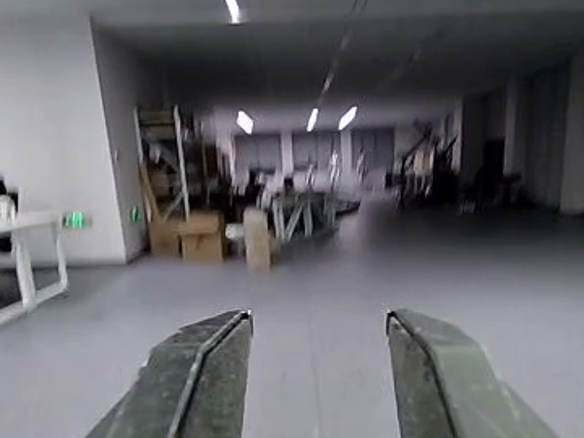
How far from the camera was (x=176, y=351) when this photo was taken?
0.08m

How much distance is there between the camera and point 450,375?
0.07 metres

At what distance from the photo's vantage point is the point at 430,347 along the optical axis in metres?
0.07

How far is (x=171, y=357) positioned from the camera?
0.07 m

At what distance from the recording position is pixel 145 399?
0.07 m
